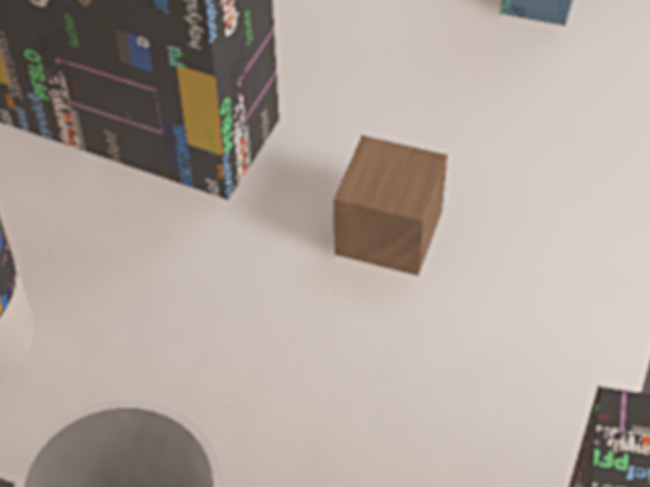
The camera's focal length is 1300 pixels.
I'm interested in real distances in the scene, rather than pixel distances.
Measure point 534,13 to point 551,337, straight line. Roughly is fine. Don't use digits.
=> Twenty-one centimetres.
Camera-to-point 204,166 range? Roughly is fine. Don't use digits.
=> Sixty-four centimetres.
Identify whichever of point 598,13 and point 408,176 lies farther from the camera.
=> Point 598,13.
